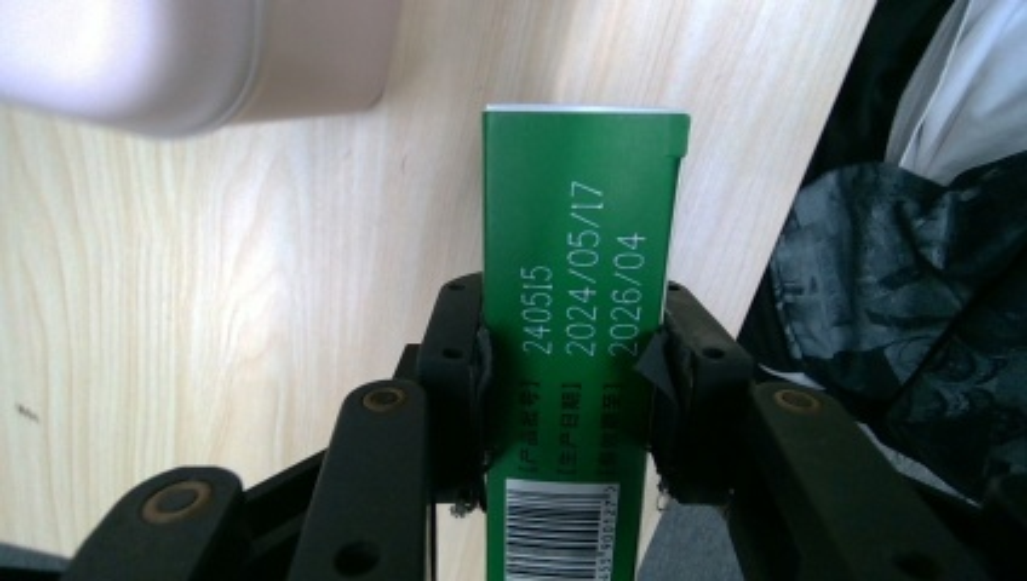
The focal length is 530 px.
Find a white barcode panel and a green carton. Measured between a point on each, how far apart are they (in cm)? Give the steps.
White barcode panel: pixel (565, 531), depth: about 9.8 cm
Green carton: pixel (582, 301), depth: about 8.7 cm
Difference in the image plane: about 4.4 cm
Depth difference = 9.8 - 8.7 = 1.1 cm
Straight-line distance = sqrt(difference in the image plane^2 + depth difference^2) = sqrt(4.4^2 + 1.1^2) = 4.5 cm
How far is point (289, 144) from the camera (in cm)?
24.7
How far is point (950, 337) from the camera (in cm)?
27.8
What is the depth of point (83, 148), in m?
0.26
